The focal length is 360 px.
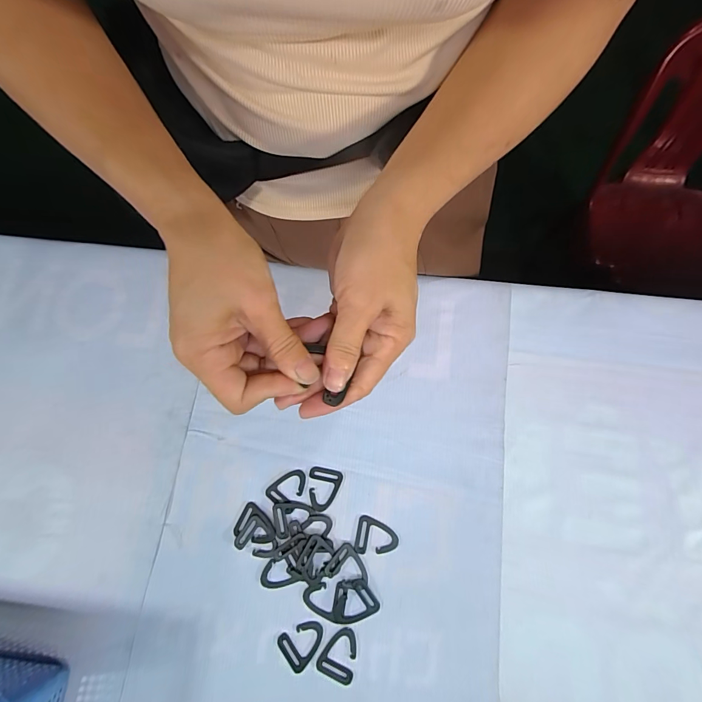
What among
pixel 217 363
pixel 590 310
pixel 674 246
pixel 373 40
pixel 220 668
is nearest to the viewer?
pixel 217 363

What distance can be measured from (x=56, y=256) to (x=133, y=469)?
299mm

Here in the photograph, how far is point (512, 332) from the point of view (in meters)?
0.426

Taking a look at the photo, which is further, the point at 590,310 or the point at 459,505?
the point at 590,310

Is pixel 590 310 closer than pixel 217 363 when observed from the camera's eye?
No

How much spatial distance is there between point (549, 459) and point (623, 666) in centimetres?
19.8

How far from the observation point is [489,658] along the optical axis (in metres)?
0.355

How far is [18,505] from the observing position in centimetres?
40.9

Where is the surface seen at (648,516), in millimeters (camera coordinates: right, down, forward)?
(308, 171, 376)

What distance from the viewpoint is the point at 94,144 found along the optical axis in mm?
197

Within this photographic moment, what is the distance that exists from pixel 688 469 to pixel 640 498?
2.47 inches

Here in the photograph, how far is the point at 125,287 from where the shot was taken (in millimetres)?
460

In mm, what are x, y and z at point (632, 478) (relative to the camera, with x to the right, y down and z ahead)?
(298, 135, 385)

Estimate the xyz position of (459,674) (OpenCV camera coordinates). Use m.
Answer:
(0.105, 0.314, 0.352)

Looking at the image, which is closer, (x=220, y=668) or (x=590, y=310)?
(x=220, y=668)

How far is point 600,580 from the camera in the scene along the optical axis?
0.366m

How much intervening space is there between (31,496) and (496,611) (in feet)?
1.704

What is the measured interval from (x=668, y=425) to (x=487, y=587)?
264 millimetres

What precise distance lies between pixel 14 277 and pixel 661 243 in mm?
1316

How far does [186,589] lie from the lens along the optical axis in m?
0.374

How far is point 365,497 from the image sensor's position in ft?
1.287

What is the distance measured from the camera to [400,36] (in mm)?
213

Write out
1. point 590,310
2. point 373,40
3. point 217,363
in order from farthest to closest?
point 590,310 → point 373,40 → point 217,363
